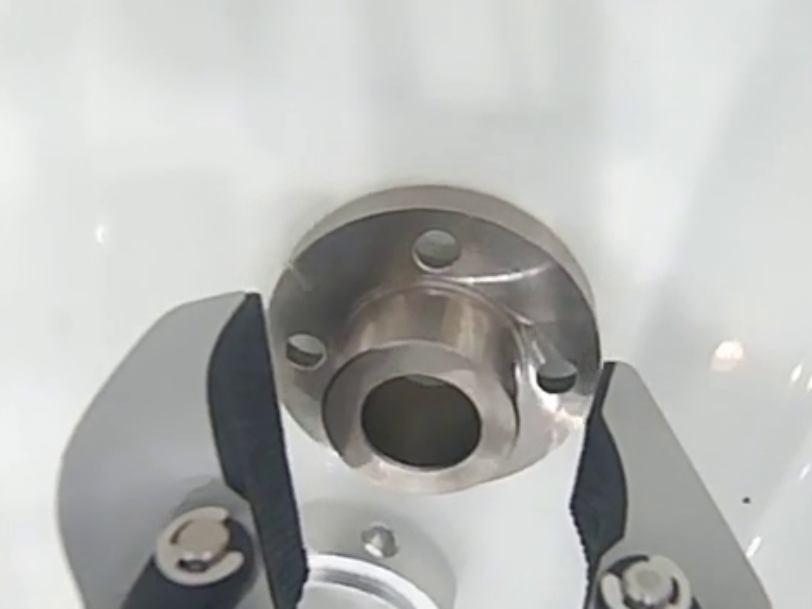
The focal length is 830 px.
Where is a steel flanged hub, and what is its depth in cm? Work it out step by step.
Position in the image: (428, 344)
Edges: (405, 187), (462, 489)
Span in pixels = sqrt((462 - 405)^2 + (489 - 187)^2) = 307 px
True span ≈ 4.8 cm
Distance = focal length * true span / span in pixels = 830 * 4.8 / 307 = 13.0 cm
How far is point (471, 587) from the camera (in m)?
0.18
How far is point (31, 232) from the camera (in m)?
0.14
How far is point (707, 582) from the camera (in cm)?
9.2
